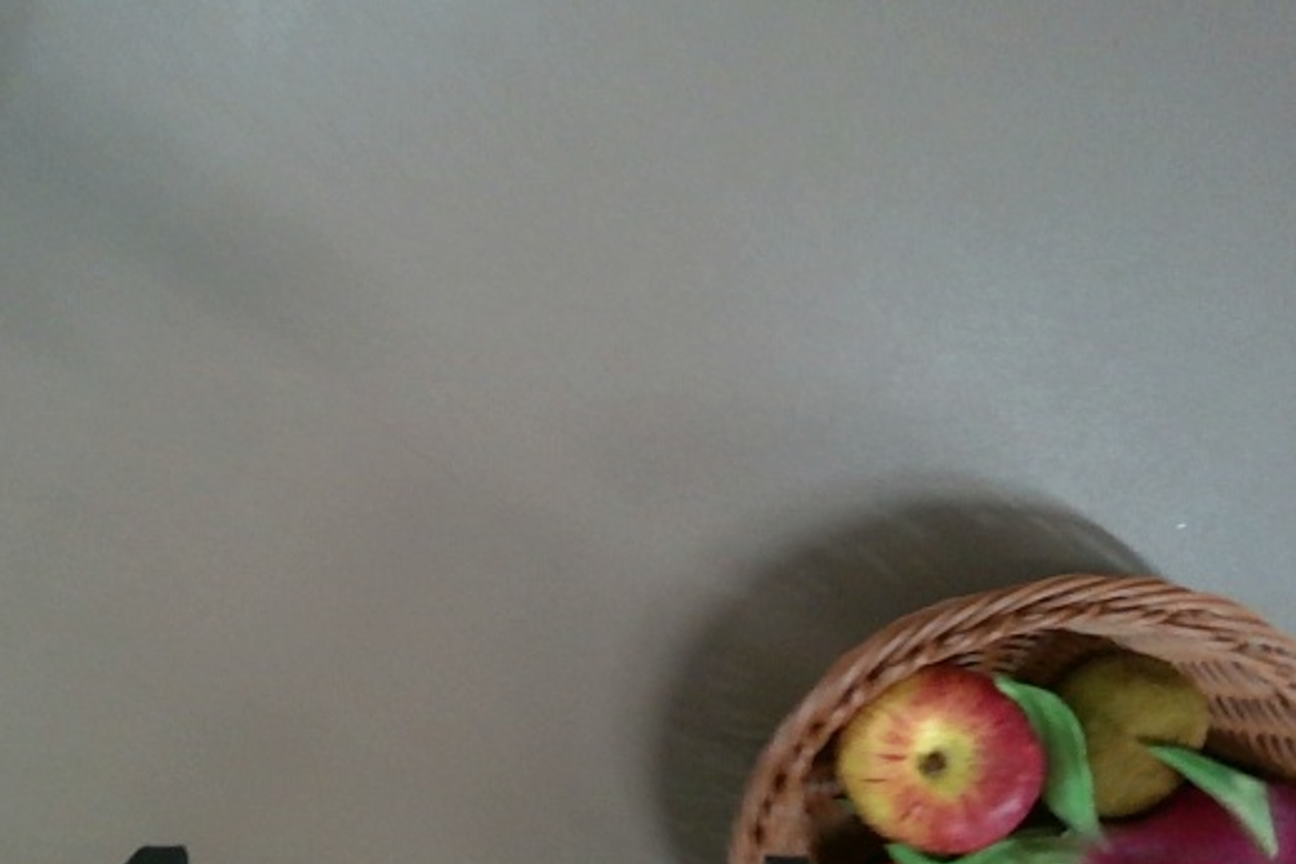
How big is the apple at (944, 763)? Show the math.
True size ≈ 6.9 cm
Edges: (857, 812), (1025, 719)
Size in the image = sqrt((1025 - 857)^2 + (812 - 719)^2) = 192 px
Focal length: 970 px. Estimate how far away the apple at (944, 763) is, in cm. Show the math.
Distance from the camera = focal length * true size / size in the image = 970 * 6.9 / 192 = 34.9 cm
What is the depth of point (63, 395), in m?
0.40
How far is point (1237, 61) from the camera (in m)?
0.34
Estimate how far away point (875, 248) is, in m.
0.37
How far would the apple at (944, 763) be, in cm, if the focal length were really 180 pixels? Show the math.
Distance from the camera = focal length * true size / size in the image = 180 * 6.9 / 192 = 6.5 cm
